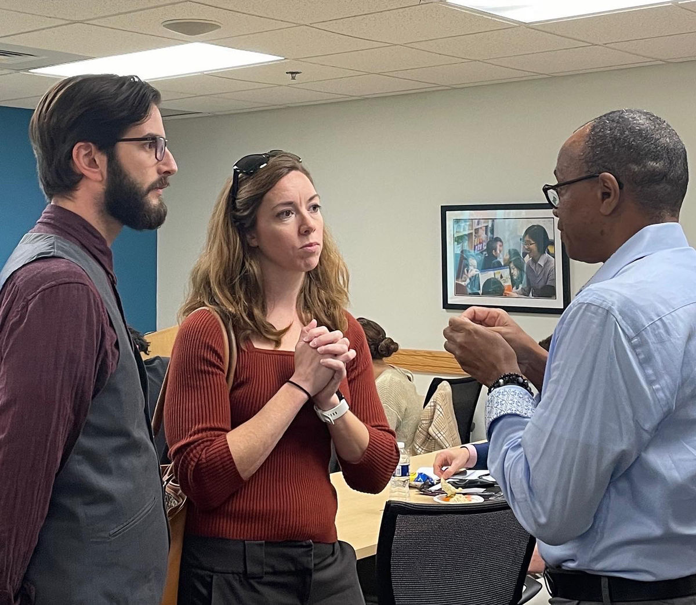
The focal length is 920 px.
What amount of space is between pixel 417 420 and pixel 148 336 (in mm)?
1412

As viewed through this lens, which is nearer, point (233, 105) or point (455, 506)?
point (455, 506)

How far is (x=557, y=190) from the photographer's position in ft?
5.21

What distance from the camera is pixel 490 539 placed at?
248 centimetres

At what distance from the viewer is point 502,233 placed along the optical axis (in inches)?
245

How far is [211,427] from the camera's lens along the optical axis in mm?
1729

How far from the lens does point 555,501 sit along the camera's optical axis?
1.40 metres

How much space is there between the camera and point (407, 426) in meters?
4.55

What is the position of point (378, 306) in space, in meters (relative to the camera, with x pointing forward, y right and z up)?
(6.95, 0.23, -0.03)

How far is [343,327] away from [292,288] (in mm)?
139

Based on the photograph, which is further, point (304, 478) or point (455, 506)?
point (455, 506)

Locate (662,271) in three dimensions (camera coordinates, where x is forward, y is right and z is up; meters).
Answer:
(1.44, 0.49, 0.05)

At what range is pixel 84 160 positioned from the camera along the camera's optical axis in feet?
4.94

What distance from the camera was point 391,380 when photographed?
452 centimetres

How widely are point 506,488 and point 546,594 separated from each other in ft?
7.35

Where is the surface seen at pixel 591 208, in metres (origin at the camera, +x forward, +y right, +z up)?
(1.53, 0.40, 0.16)

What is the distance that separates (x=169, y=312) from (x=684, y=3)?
17.9ft

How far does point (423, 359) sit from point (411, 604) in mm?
4201

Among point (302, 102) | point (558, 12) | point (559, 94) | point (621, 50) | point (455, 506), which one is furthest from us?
point (302, 102)

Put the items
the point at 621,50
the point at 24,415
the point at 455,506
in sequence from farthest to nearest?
1. the point at 621,50
2. the point at 455,506
3. the point at 24,415

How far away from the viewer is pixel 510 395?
1599 mm

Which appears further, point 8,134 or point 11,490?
point 8,134

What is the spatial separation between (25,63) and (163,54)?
0.84m
